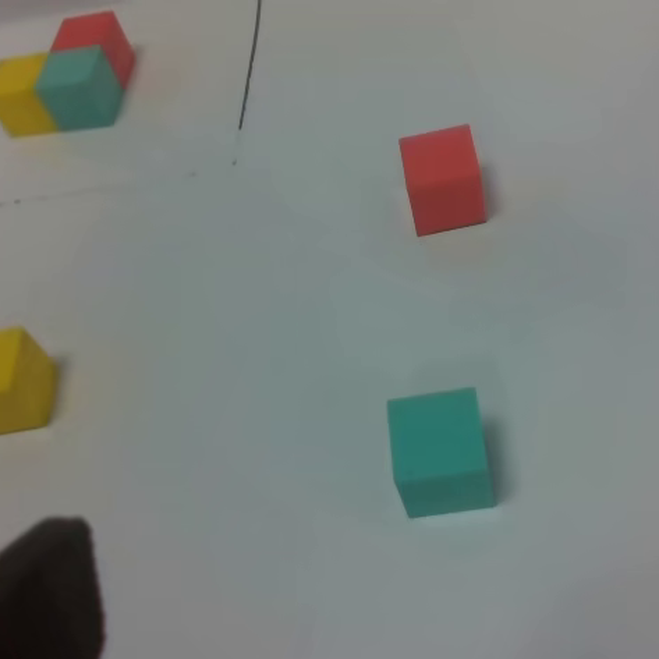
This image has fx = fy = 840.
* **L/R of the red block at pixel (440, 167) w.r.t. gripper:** right
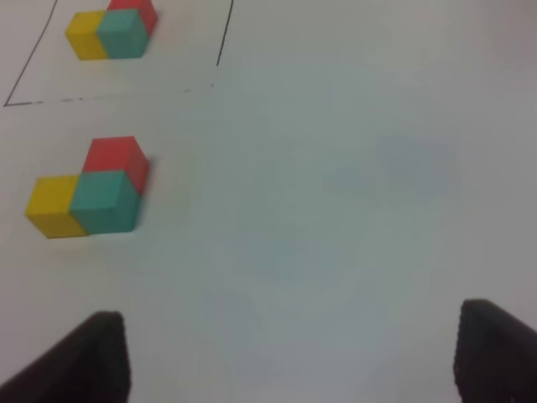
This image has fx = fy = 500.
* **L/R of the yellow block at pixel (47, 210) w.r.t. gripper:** left
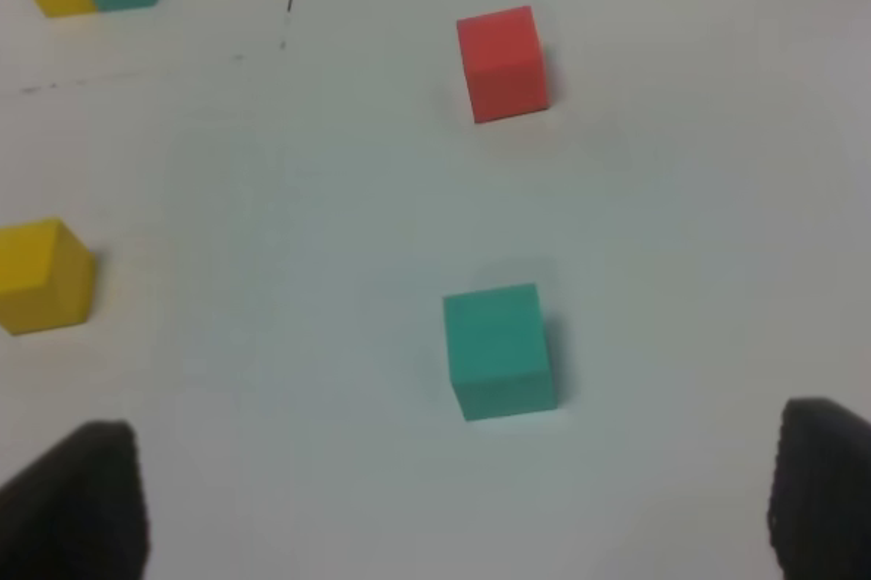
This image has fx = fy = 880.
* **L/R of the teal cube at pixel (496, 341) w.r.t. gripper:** right
